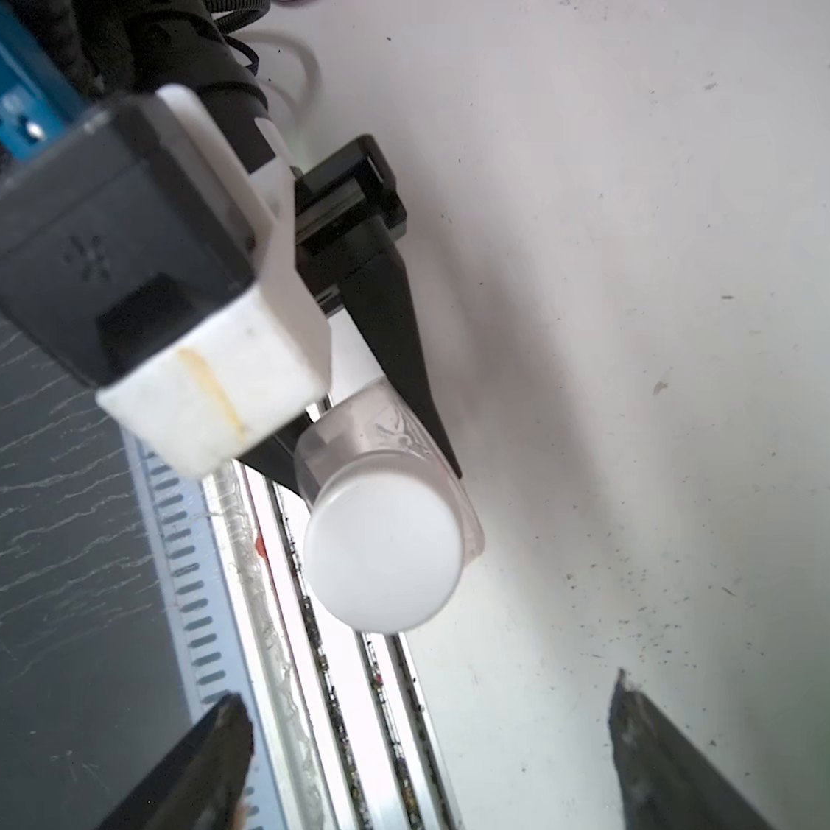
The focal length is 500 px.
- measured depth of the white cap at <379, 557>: 117 millimetres
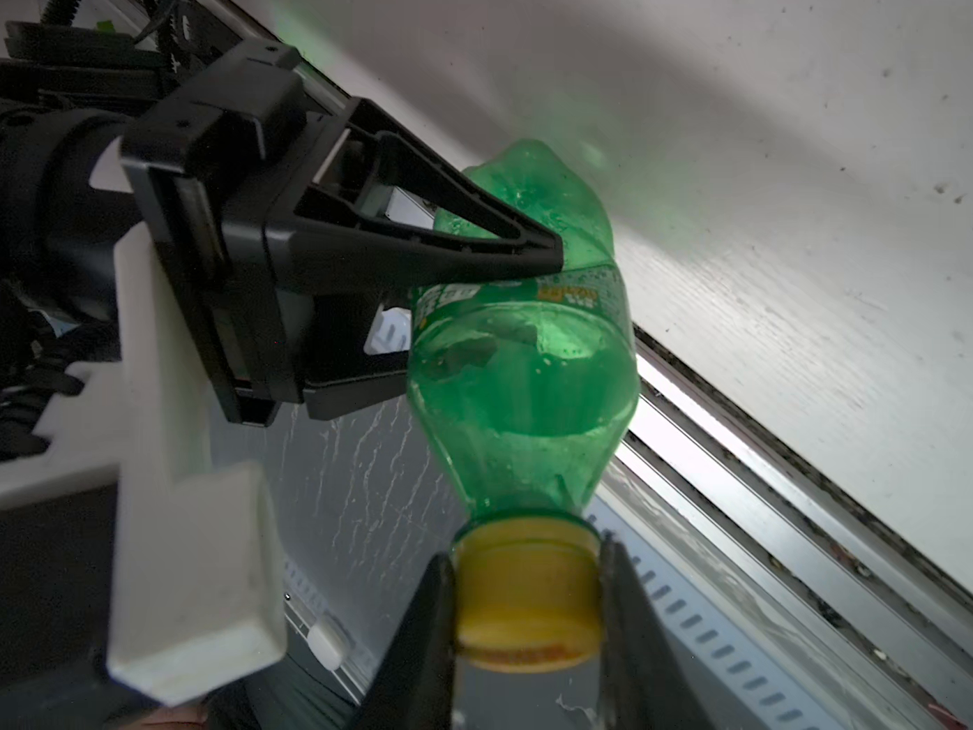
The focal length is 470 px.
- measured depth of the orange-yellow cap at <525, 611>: 82 millimetres
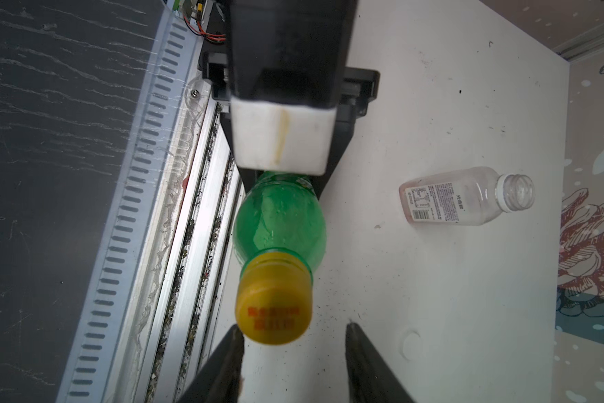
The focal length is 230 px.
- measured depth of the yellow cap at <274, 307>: 83 millimetres
